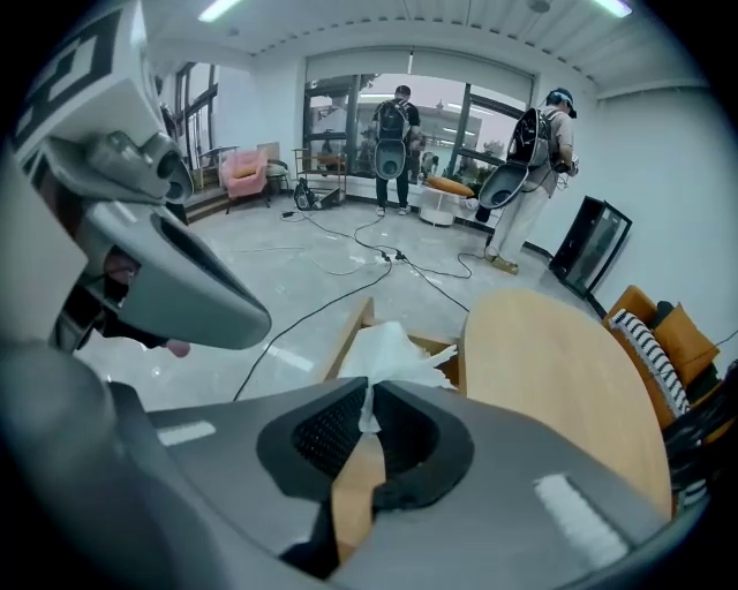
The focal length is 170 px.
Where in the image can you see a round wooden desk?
(564, 370)

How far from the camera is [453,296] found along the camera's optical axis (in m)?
0.955

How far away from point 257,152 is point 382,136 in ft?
6.355

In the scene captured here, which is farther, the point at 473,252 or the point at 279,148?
the point at 279,148

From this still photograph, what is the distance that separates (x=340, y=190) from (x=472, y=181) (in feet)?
6.315

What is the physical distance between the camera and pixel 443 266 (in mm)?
1218

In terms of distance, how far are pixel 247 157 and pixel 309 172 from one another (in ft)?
3.310

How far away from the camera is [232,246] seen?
118.8 centimetres

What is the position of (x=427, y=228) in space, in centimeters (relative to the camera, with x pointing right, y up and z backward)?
(64.6, 72.4, -187.8)

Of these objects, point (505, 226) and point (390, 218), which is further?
point (390, 218)

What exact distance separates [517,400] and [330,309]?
74.6cm

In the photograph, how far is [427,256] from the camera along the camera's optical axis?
131.8 centimetres

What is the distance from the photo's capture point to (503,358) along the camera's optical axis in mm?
155

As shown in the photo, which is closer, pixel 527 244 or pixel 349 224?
pixel 349 224

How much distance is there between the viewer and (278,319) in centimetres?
70.7

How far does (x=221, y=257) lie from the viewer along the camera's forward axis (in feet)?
3.445

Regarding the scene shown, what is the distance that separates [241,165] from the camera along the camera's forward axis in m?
1.847

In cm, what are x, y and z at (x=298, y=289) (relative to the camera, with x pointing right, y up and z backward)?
(-37.9, 1.1, -87.3)
